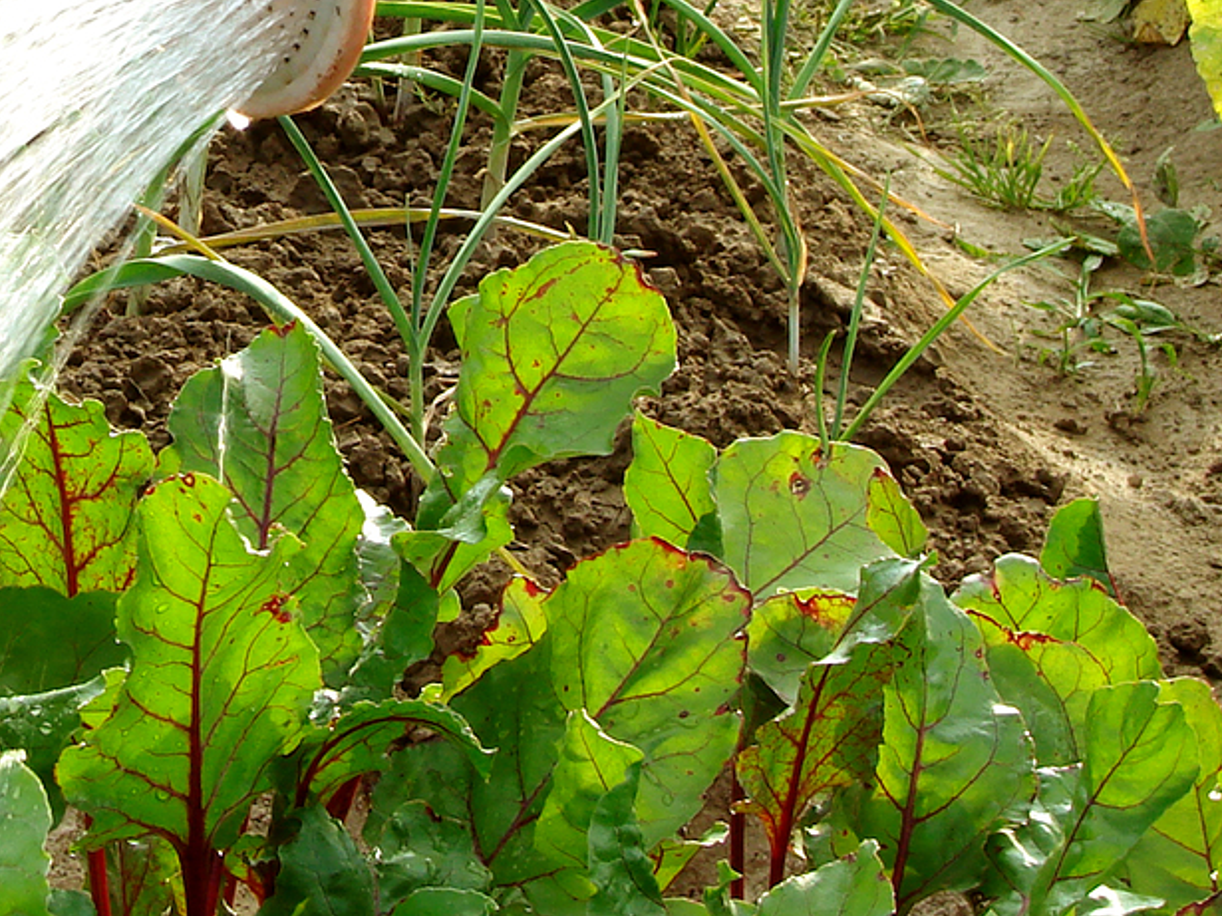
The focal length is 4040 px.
depth reading for the crinkled green leaf located at 195,676 = 40 inches
